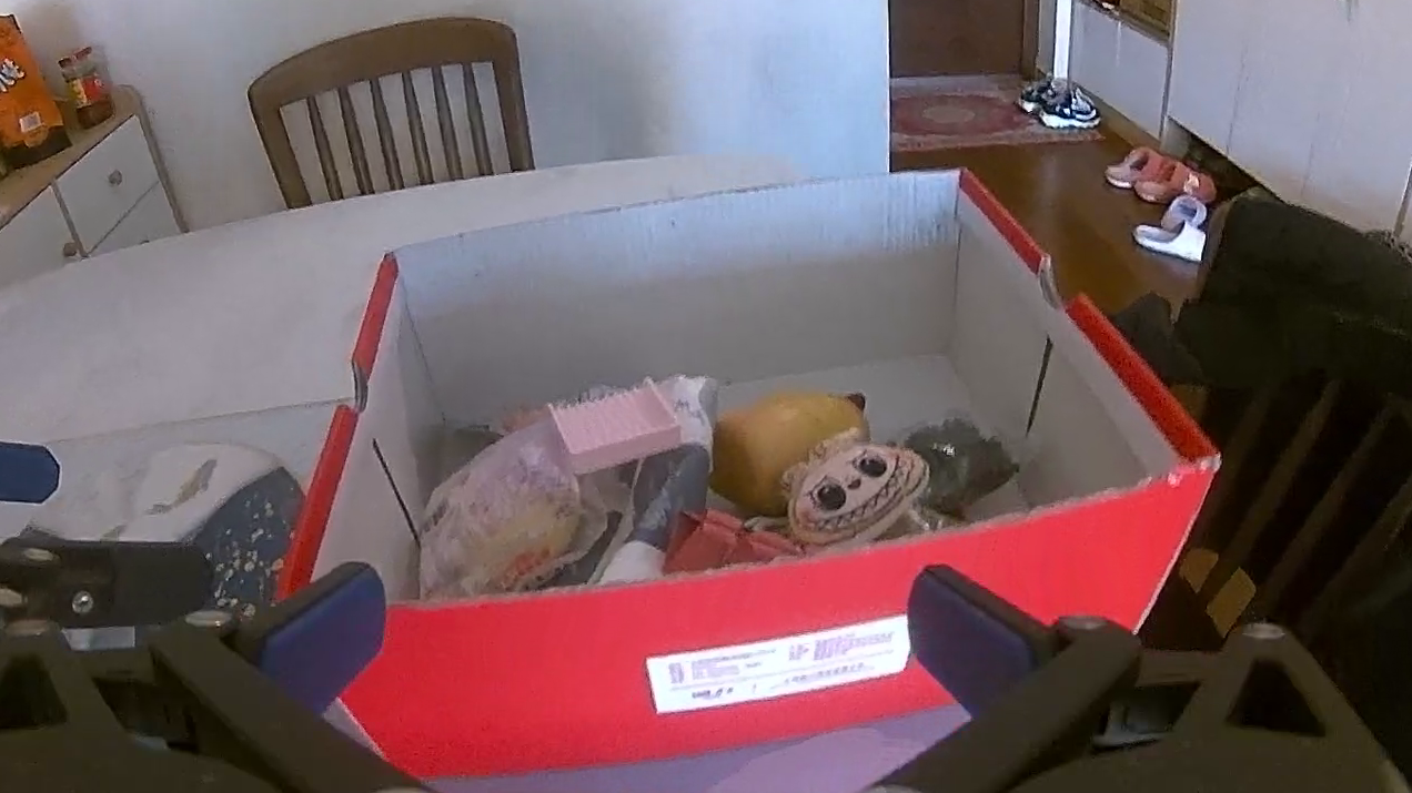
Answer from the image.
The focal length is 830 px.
<question>If the pink comb seen at 627,425 slid into the cartoon-face charm seen at 849,490, which way would the cartoon-face charm seen at 849,490 get knocked from the camera's view, right or left?</question>
<answer>Right.</answer>
<question>Were the pink comb seen at 627,425 and the cartoon-face charm seen at 849,490 swapped, would the camera then see the pink comb seen at 627,425 to the right or left of the cartoon-face charm seen at 849,490?</question>
<answer>Right.</answer>
